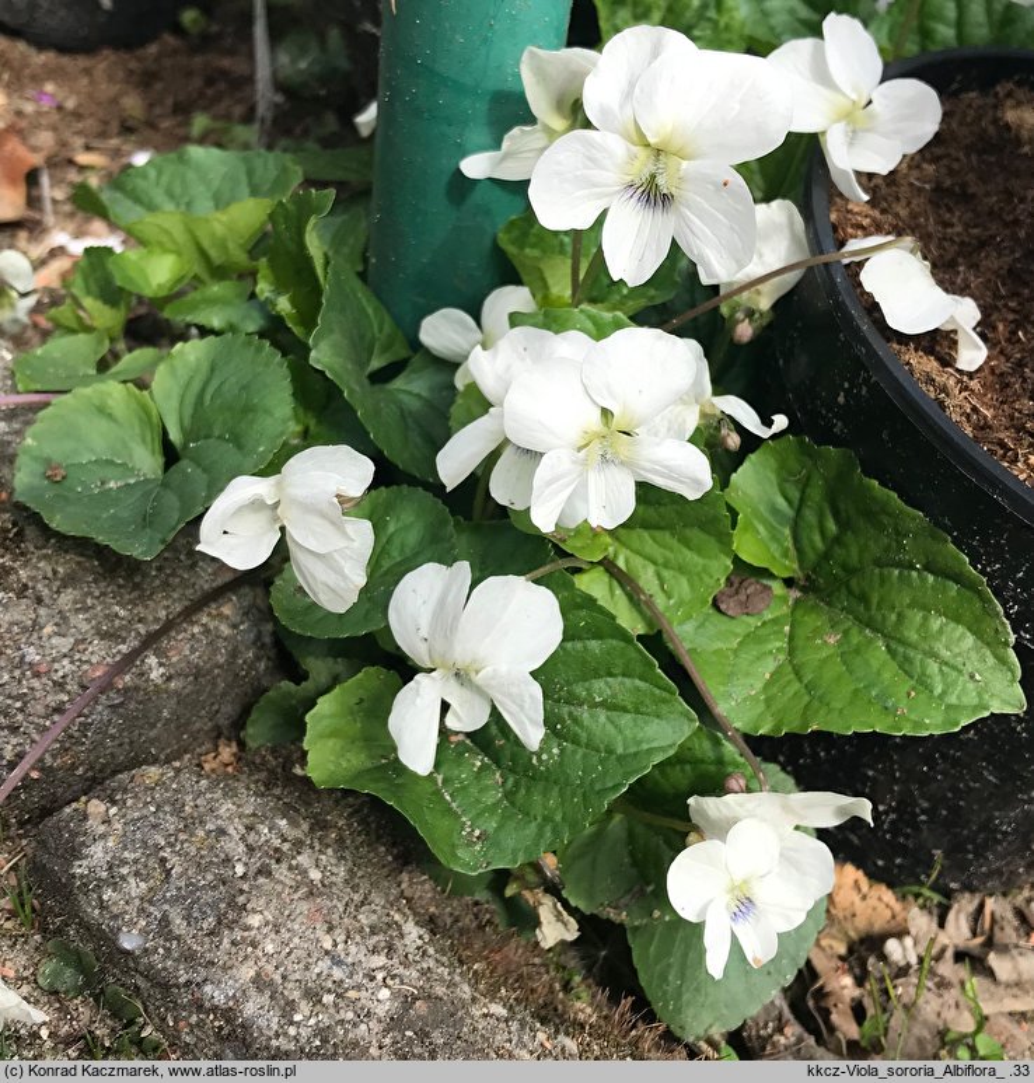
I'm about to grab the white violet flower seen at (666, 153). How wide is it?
1.2 inches

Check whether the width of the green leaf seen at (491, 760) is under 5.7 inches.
yes

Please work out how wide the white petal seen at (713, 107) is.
0.6 inches

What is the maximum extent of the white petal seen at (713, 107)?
0.9 inches

